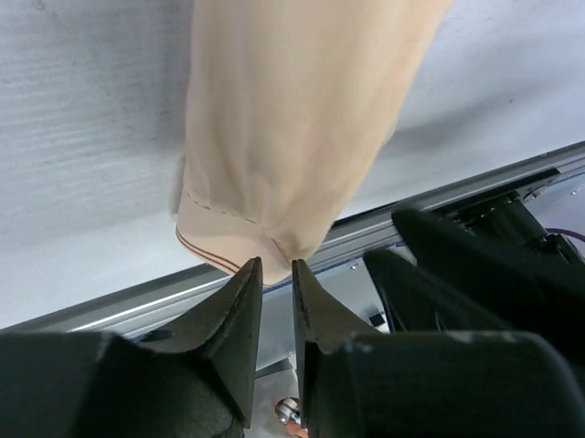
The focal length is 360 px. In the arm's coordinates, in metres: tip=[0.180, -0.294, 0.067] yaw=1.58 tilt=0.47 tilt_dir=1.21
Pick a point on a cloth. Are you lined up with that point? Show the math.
Cloth: pixel (299, 82)
Where the gripper would land: (275, 257)
Offset right in the image ≈ 0.020 m
Offset up in the image ≈ 0.067 m
Image right, in the arm's axes = (cos(yaw), sin(yaw)) = (cos(1.58), sin(1.58)) = (-0.009, 1.000)
Image up, in the arm's axes = (-sin(yaw), cos(yaw)) = (-1.000, -0.009)
Move = offset right · image right + offset up · image up = 0.020 · (-0.009, 1.000) + 0.067 · (-1.000, -0.009) = (-0.067, 0.019) m
Target = tip + move = (0.180, -0.294) + (-0.067, 0.019) = (0.113, -0.275) m
Length of the move = √((-0.067)² + 0.019²) = 0.070 m
Lined up (within 0.02 m)? 0.070 ≥ 0.02, so no
